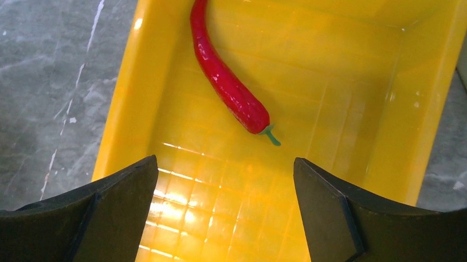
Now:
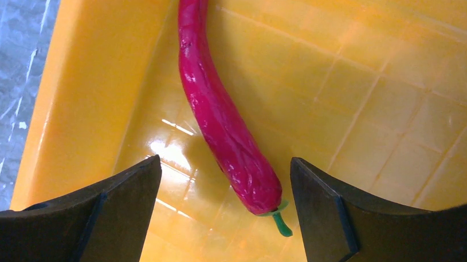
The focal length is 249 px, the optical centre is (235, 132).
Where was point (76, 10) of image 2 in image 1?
[145, 18]
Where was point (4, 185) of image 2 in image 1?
[56, 172]
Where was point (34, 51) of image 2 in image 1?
[82, 65]
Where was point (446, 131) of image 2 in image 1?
[351, 68]
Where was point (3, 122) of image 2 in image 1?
[56, 121]
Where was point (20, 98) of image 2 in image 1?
[70, 100]
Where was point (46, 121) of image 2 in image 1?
[127, 82]
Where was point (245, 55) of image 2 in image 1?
[232, 45]
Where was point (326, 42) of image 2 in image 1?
[276, 30]
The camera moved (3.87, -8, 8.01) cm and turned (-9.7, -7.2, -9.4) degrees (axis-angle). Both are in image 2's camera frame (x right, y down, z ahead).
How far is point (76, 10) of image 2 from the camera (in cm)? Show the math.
Match in image 1: (145, 18)
Lens distortion: small
Corrected for the turn = (145, 18) rotated by (9.7, 7.2, 9.4) degrees = (196, -45)
Disparity in x = 196 - 76 = 120 px
Pixels from centre = 196 - 235 = -39 px
Depth = (focal length × move right - pixels from centre × move ahead) / disparity = (249 × 3.87 - (-39) × 8.01) / 120 = (963.63 - (-312.39)) / 120 = 1276.02 / 120 = 10.6 cm
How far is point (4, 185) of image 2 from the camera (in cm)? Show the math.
Match in image 1: (56, 172)
Lens distortion: small
Corrected for the turn = (56, 172) rotated by (9.7, 7.2, 9.4) degrees = (100, 103)
Disparity in x = 100 - 4 = 96 px
Pixels from centre = 100 - 235 = -135 px
Depth = (focal length × move right - pixels from centre × move ahead) / disparity = (249 × 3.87 - (-135) × 8.01) / 96 = (963.63 - (-1081.35)) / 96 = 2044.98 / 96 = 21.3 cm
